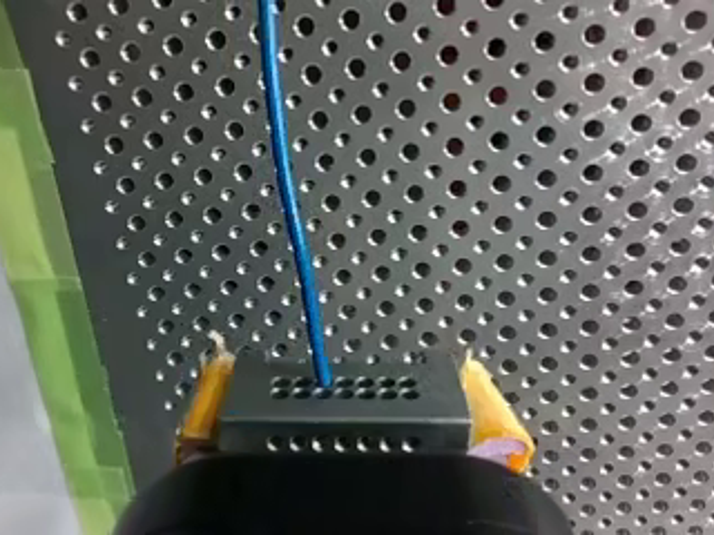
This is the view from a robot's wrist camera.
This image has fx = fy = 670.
Query: camera to the point at (148,239) distance pls
(1) 56 cm
(2) 34 cm
Result: (2)
Query: Identify whichever of the point at (99,96) and the point at (679,440) lies farther from the camera.
(1) the point at (99,96)
(2) the point at (679,440)
Result: (2)
Query: Find the depth of the point at (523,290).
(1) 301 cm
(2) 34 cm
(3) 145 cm
(4) 70 cm
Result: (2)
